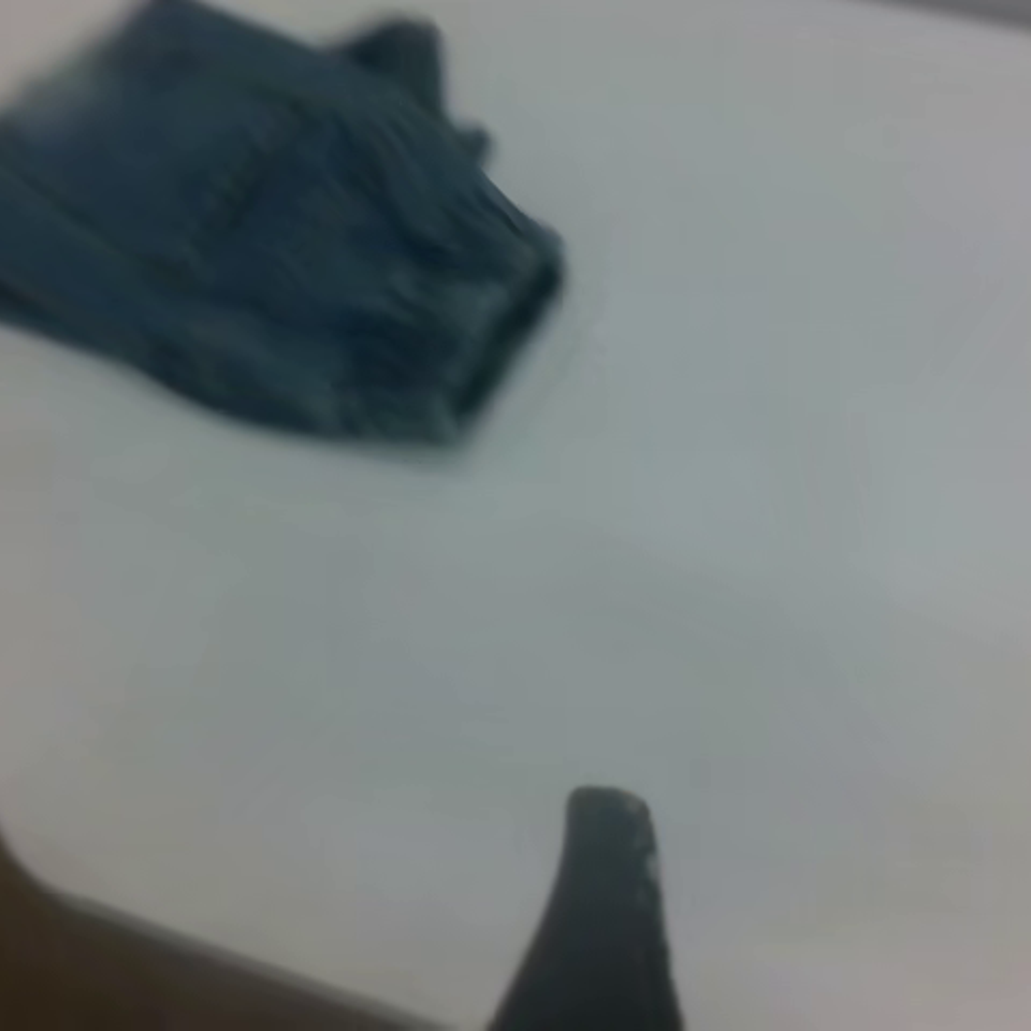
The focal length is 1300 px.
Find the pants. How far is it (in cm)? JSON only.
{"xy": [235, 237], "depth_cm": 57.5}
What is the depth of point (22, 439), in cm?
54.8
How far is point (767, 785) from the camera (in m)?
0.458
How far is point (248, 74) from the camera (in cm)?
61.2
